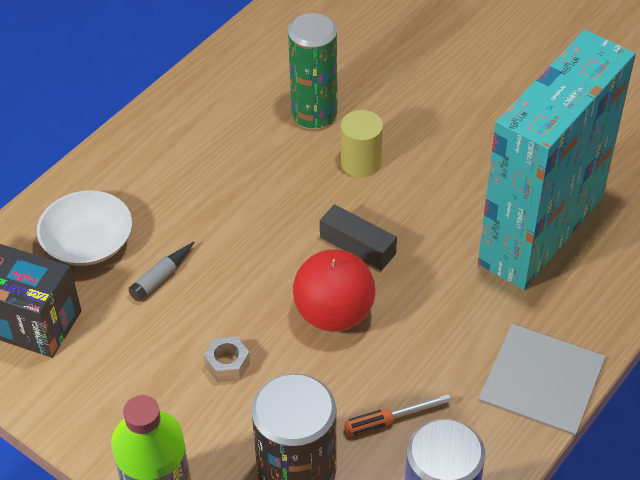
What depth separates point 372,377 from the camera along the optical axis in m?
1.321

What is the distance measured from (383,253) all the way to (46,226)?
0.358 m

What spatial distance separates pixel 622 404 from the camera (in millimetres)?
2313

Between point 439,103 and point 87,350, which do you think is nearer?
point 87,350

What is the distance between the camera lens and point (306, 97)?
149.5 centimetres

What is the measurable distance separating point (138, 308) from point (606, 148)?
50.8cm

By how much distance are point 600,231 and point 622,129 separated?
15.8 centimetres

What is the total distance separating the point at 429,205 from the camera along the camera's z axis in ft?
4.799

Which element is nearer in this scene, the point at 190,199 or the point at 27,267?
the point at 27,267

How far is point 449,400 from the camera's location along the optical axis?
4.240 feet

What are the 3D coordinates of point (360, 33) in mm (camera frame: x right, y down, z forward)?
(49, -252, 1640)

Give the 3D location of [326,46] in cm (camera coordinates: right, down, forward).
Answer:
(0.7, -20.7, 144.1)

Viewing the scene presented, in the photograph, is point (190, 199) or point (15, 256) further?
point (190, 199)

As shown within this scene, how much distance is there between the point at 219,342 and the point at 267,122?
32.5 centimetres

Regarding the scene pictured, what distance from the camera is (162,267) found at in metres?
1.389

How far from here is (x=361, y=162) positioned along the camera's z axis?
1.471 meters

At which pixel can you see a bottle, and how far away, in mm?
[149,443], 1128 mm

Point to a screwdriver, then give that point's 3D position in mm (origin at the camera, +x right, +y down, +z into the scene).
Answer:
(388, 416), at (65, 167, 1275)

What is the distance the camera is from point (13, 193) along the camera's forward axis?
2.639m
